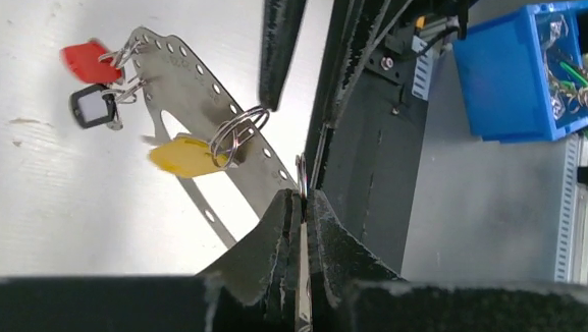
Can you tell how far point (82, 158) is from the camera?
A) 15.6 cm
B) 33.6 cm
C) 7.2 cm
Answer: B
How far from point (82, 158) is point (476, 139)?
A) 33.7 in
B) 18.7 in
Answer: B
